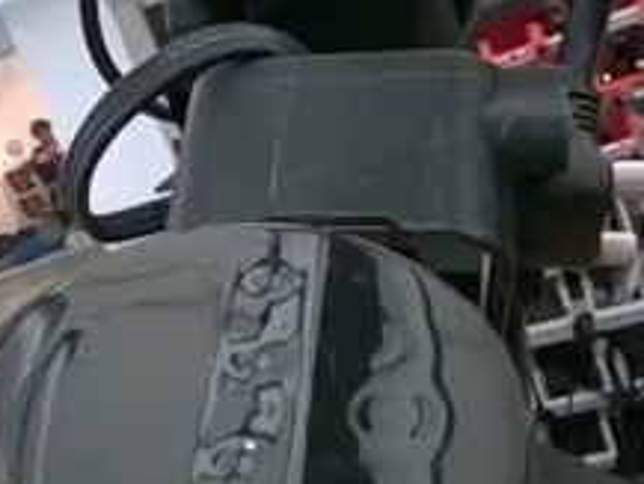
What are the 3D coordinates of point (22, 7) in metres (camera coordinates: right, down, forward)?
(-1.729, -1.362, 5.365)

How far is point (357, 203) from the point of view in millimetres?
140

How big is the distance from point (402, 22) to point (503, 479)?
0.452ft

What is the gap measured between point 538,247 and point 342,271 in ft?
0.235

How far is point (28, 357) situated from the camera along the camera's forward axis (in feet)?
0.258

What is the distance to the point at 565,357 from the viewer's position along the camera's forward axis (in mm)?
2322

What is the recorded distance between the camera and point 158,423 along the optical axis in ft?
0.243

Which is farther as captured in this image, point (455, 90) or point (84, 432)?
point (455, 90)

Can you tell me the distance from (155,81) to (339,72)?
0.040m

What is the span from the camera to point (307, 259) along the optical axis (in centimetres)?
8.6

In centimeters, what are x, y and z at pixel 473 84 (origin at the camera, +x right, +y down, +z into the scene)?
(2.1, -2.3, 15.1)

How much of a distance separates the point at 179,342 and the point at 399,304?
0.019m

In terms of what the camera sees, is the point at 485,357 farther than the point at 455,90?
No

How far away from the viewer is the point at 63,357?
0.079 meters

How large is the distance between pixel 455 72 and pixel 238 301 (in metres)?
0.081

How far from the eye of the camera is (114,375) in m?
0.077

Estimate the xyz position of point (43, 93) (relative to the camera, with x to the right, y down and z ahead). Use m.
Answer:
(-1.625, -0.870, 5.427)

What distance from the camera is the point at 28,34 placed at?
5.387 meters

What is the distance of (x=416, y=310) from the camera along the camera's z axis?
8.3 cm
